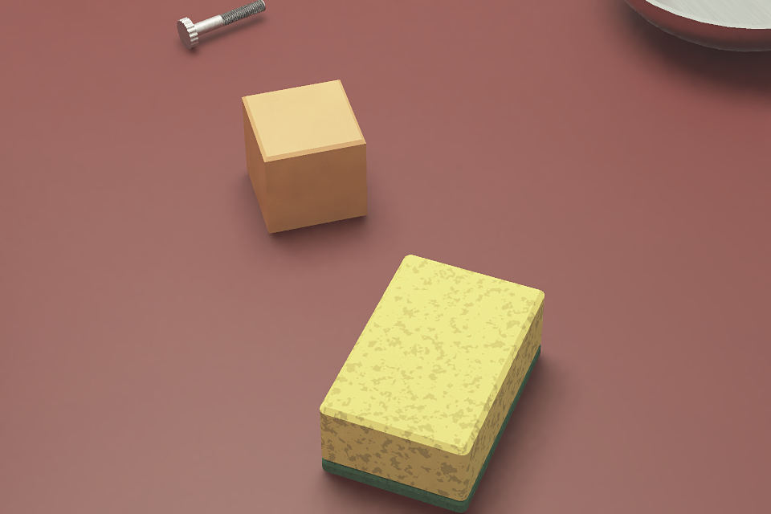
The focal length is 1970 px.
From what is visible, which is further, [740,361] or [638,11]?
[638,11]

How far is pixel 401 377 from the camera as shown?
0.730 m

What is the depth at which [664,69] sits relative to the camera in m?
0.917

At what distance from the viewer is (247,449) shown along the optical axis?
2.470 feet

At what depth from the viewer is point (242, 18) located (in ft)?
3.072

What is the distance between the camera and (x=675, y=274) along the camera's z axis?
2.690 ft

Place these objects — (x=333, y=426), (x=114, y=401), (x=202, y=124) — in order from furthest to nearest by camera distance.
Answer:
(x=202, y=124) > (x=114, y=401) > (x=333, y=426)

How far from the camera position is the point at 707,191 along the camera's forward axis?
33.71 inches

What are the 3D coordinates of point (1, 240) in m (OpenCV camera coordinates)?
(-0.163, -0.007, 0.836)

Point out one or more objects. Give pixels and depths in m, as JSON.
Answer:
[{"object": "block", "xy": [305, 156], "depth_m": 0.812}, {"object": "sponge", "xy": [432, 382], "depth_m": 0.729}]

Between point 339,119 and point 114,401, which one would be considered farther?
point 339,119

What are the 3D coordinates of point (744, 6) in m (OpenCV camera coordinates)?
(0.172, -0.120, 0.945)

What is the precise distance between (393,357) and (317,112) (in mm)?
138

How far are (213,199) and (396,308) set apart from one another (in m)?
0.134

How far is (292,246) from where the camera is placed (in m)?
0.833

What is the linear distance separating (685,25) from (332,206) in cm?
18.6

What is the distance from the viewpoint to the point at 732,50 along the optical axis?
3.040ft

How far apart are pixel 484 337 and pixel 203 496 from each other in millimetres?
121
